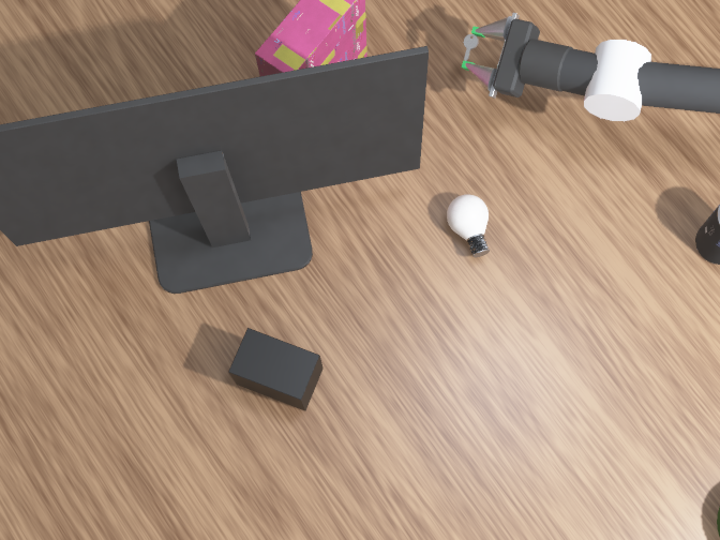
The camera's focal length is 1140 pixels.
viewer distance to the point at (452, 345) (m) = 1.58
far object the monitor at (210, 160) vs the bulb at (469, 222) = bulb
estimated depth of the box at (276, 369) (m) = 1.49
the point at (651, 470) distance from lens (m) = 1.53
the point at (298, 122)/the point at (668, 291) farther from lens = point at (668, 291)
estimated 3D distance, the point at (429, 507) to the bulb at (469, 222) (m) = 0.39
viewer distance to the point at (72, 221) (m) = 1.49
